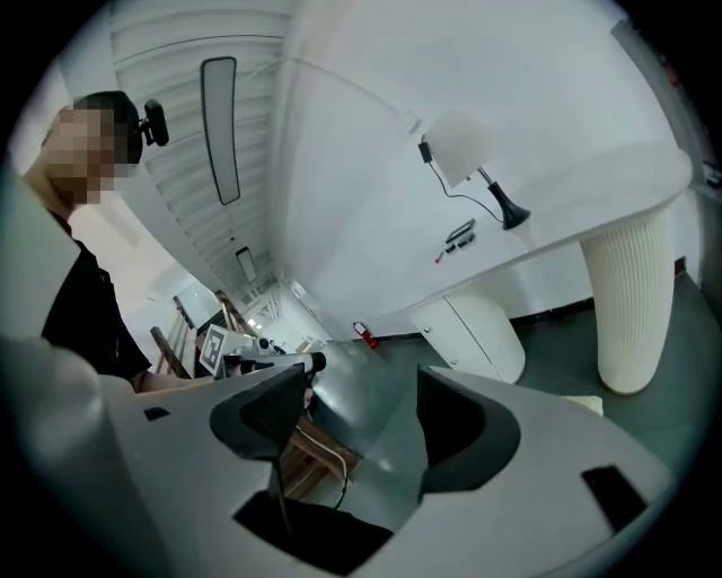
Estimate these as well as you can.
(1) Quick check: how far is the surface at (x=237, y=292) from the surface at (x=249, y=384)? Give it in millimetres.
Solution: It's about 3795 millimetres.
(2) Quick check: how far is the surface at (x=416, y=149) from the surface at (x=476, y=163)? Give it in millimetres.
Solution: It's about 539 millimetres.
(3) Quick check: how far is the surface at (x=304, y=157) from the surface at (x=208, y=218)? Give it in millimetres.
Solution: It's about 1277 millimetres.
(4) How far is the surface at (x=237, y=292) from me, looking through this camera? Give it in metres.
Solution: I'd estimate 2.976 metres.
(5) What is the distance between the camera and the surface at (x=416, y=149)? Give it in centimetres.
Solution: Roughly 69.5 centimetres from the viewpoint.
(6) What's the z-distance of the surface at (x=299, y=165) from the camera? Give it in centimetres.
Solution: I'd say 122.0 centimetres.
